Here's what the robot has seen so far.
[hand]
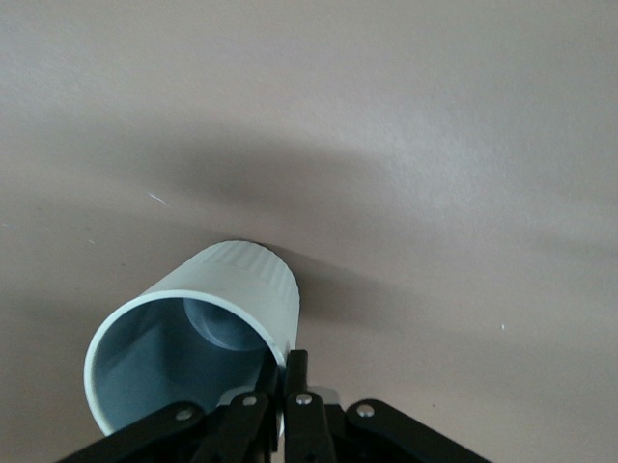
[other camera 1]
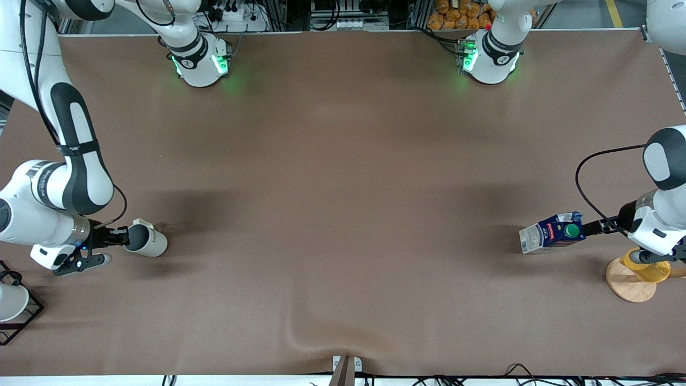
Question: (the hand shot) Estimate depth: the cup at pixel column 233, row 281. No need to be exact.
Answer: The cup at pixel column 233, row 281 sits about 7 inches away.

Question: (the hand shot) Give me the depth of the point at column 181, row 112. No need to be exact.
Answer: Roughly 9 inches.

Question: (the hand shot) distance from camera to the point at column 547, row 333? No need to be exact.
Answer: Looks like 9 inches.

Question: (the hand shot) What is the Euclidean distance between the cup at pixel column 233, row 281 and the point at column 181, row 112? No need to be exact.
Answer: I'd say 4 inches.

